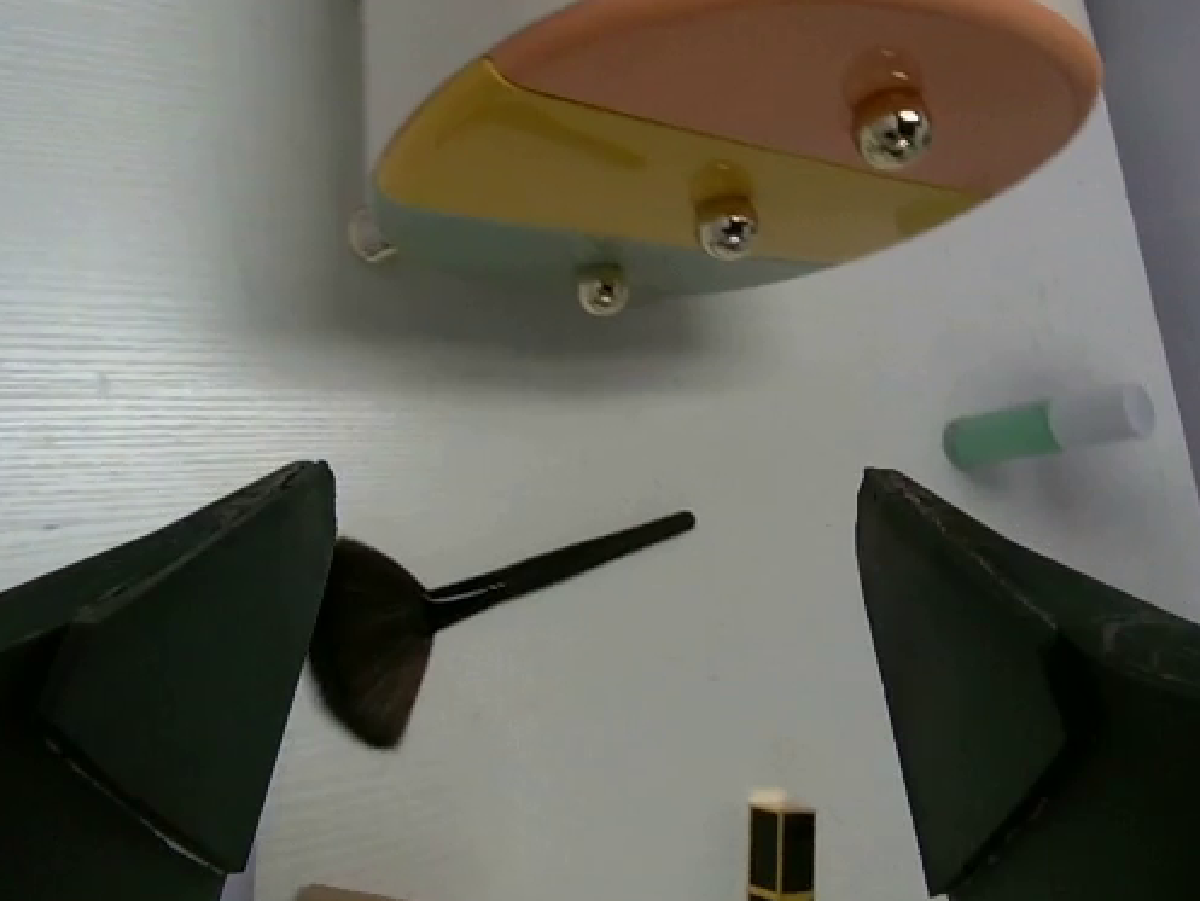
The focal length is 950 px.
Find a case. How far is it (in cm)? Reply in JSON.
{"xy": [778, 868], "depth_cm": 42.7}
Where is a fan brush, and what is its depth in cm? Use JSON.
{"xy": [389, 650], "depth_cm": 35.9}
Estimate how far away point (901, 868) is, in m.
0.494
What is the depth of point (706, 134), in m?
0.280
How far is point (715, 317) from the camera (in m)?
0.503
